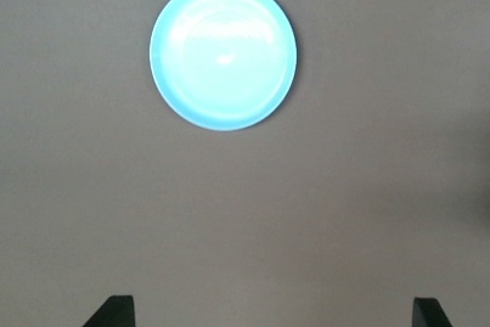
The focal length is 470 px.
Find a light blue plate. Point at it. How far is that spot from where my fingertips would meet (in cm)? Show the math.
Where the fingertips would meet: pixel (273, 324), depth ≈ 16.4 cm
Light blue plate: pixel (221, 38), depth ≈ 59.3 cm
Forward = object depth - fingertip depth = 59.3 - 16.4 = 42.9 cm
Right of the fingertips ≈ -9.2 cm
Down from the fingertips ≈ -19.8 cm
Straight-line distance = sqrt(forward^2 + right^2 + down^2) = sqrt(42.9^2 + (-9.2)^2 + (-19.8)^2) = 48.1 cm
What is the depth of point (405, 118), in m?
0.604
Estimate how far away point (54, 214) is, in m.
0.652
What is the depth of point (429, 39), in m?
0.587
